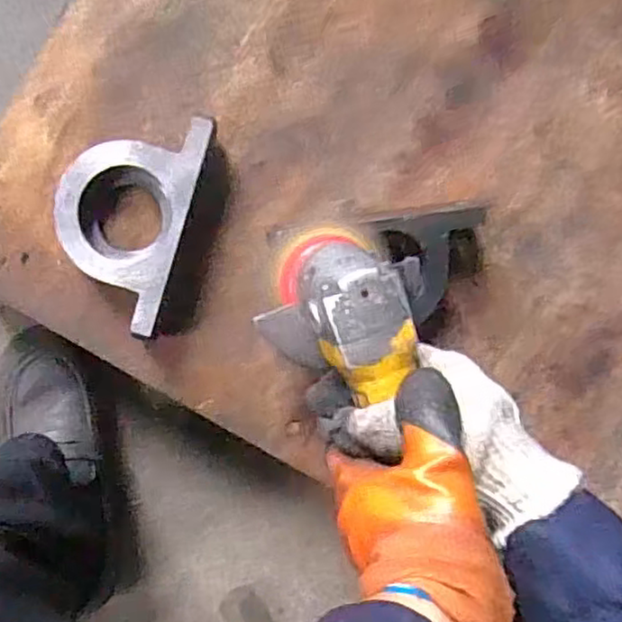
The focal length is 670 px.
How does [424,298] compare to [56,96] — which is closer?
[56,96]

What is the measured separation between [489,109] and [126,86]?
0.273m

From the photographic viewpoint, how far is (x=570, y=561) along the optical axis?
1.097 ft

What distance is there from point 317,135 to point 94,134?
16.2 cm

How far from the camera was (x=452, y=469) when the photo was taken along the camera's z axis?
33.0cm

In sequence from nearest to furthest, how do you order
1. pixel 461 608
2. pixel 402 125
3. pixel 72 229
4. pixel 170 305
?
pixel 461 608, pixel 72 229, pixel 170 305, pixel 402 125

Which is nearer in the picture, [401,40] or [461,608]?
[461,608]

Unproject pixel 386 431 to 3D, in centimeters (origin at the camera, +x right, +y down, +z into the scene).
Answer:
(4.0, 6.6, 36.5)

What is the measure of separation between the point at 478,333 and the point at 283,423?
0.556 ft

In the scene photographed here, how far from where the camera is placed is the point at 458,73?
0.538m

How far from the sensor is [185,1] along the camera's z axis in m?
0.473

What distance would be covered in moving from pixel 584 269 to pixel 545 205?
60 mm

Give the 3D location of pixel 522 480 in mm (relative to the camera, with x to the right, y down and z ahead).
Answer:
(109, 90, 362)

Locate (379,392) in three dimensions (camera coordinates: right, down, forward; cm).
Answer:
(3.7, 4.7, 38.2)

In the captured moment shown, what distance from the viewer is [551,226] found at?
56.0cm

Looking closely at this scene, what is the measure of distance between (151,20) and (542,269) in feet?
1.137

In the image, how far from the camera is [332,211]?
1.683 feet

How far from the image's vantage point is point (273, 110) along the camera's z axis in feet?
1.632

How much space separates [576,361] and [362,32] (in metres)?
0.305

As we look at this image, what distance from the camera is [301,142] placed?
0.507 m

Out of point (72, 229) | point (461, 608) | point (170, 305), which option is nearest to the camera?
point (461, 608)

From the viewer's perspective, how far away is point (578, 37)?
557 mm
